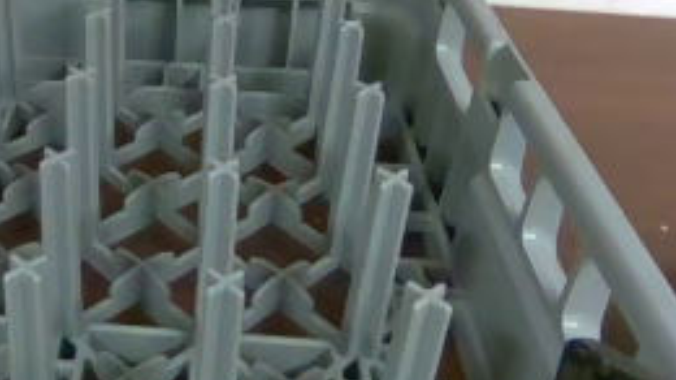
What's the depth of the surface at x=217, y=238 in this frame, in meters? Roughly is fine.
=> It's roughly 0.28 m from the lens.
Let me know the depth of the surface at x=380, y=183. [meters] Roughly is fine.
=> The camera is 0.27 m from the surface at x=380, y=183.
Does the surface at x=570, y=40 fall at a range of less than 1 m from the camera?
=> Yes
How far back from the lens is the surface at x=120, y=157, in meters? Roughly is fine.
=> It's 0.39 m away.
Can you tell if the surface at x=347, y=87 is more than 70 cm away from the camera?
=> No
